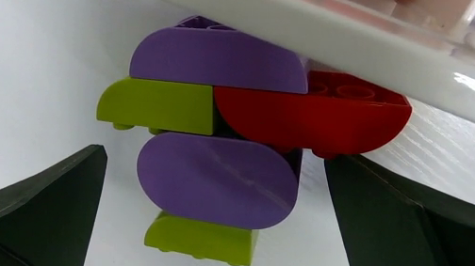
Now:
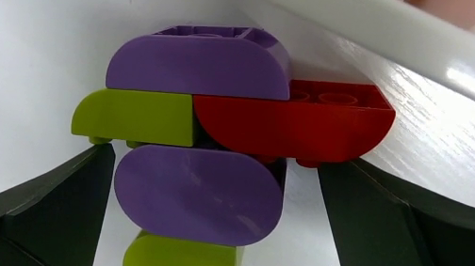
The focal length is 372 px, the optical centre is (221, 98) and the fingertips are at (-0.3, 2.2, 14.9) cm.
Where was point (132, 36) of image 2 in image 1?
[154, 28]
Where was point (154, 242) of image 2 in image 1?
[173, 223]
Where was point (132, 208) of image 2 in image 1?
[153, 190]
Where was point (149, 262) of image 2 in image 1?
[169, 241]
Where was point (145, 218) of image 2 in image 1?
[166, 200]
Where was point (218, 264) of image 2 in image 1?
[234, 245]
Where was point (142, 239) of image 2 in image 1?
[163, 219]
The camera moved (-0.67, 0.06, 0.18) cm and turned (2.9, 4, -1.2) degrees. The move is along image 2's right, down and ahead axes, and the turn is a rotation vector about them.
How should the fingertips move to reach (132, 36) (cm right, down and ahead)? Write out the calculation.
In image 1: (154, 28)
Lens distortion: small
Corrected for the turn = (154, 28) rotated by (-2.9, -4, 1.2) degrees = (129, 45)
Shift in y = 45 - 36 = 9 px, too small to triangulate
Estimated depth ≈ 15.3 cm
Right of the camera = (x - centre x) × depth / focal length = (132 - 221) × 15.3 / 372 = -3.7 cm
Down from the camera = (y - centre y) × depth / focal length = (36 - 98) × 15.3 / 372 = -2.6 cm
Offset = (right, down, depth) - fingertips = (-3.7, -2.6, 15.3) - (-0.3, 2.2, 14.9) = (-3.4, -4.8, 0.4) cm
Would closing now pinch that exact spot? no
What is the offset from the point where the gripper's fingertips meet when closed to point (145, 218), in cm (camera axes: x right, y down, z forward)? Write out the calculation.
In image 1: (166, 200)
Lens distortion: small
Corrected for the turn = (166, 200) rotated by (-2.9, -4, 1.2) degrees = (136, 221)
Shift in x = 136 - 145 = -9 px, too small to triangulate
Estimated depth ≈ 13.0 cm
Right of the camera = (x - centre x) × depth / focal length = (145 - 221) × 13.0 / 372 = -2.7 cm
Down from the camera = (y - centre y) × depth / focal length = (218 - 98) × 13.0 / 372 = 4.2 cm
Offset = (right, down, depth) - fingertips = (-2.7, 4.2, 13.0) - (-0.3, 2.2, 14.9) = (-2.4, 2.0, -1.9) cm
Would closing now pinch that exact spot? maybe
